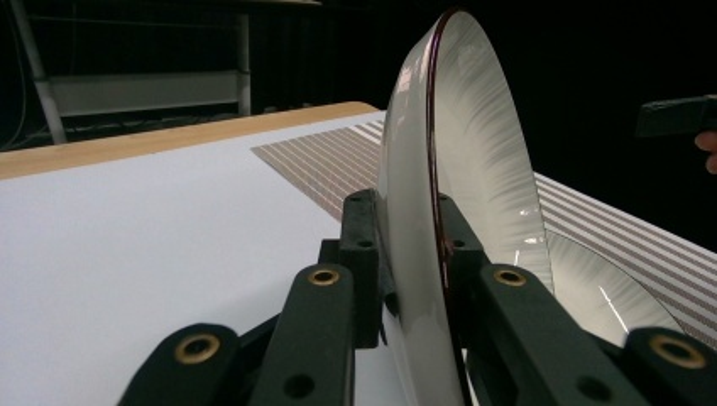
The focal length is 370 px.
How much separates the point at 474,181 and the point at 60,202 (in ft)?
1.050

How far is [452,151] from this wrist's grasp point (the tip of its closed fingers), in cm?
8.9

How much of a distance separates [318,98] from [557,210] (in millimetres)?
1882

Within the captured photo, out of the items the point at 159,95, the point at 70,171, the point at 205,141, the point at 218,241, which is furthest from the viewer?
the point at 159,95

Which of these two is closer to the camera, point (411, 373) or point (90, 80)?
point (411, 373)

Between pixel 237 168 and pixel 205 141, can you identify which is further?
pixel 205 141

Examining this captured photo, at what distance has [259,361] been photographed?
67mm

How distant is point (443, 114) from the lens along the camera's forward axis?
0.588 feet

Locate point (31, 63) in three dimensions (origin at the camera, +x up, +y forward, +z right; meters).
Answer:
(0.457, 1.191, -1.069)

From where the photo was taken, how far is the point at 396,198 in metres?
0.083

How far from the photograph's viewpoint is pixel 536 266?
212 millimetres

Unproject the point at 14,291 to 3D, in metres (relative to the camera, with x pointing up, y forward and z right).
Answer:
(-0.053, 0.220, -0.208)

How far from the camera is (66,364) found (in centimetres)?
19.0

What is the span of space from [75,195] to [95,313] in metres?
0.140

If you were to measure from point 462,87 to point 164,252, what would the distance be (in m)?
0.230

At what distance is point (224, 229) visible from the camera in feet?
0.974

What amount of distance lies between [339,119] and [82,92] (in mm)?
1293

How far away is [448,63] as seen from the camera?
0.167 m

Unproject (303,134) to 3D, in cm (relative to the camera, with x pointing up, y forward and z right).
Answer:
(8.8, 47.1, -7.1)

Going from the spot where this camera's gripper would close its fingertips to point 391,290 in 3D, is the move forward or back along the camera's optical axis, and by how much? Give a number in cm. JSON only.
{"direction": "back", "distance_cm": 2.9}

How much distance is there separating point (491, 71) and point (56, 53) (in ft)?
5.199

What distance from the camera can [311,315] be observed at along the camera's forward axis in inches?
2.39

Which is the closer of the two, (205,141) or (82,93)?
(205,141)

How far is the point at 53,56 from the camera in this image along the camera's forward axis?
1234 mm

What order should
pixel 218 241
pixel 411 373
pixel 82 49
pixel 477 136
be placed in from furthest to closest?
pixel 82 49, pixel 218 241, pixel 477 136, pixel 411 373

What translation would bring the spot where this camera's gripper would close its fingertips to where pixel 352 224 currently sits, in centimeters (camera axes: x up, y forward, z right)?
(0.2, -2.2, -1.1)

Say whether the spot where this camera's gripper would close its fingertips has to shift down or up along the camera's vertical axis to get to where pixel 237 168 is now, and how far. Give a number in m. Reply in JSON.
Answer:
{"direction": "up", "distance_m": 0.044}
